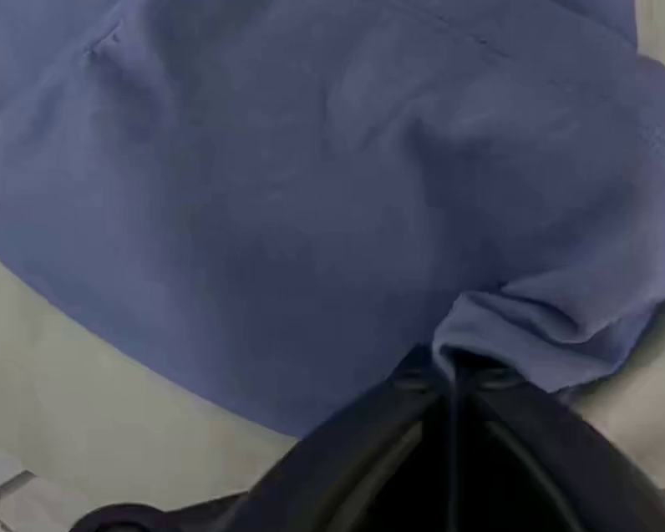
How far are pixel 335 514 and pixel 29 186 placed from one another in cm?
18.7

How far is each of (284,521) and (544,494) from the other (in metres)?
0.04

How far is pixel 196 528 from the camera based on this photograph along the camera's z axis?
0.07 m

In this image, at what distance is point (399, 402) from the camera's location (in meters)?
0.09

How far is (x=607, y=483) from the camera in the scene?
0.06 metres

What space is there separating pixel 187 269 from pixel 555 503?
0.14 metres

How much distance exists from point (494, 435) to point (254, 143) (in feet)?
0.36

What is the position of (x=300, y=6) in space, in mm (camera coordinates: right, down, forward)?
(-13, -76, 128)

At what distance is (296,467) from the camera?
7.6 cm

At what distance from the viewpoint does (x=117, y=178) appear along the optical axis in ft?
0.53

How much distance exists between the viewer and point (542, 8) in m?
0.11

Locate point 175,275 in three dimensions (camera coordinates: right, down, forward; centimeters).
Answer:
(-5.5, 0.5, 16.5)

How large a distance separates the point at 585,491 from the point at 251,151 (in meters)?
0.13

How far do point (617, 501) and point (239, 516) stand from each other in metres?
0.05

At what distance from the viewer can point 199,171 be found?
15.4 cm

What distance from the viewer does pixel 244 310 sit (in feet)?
0.53

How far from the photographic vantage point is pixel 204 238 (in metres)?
0.16

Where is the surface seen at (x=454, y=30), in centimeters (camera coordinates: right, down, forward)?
(3.2, -6.4, 11.4)
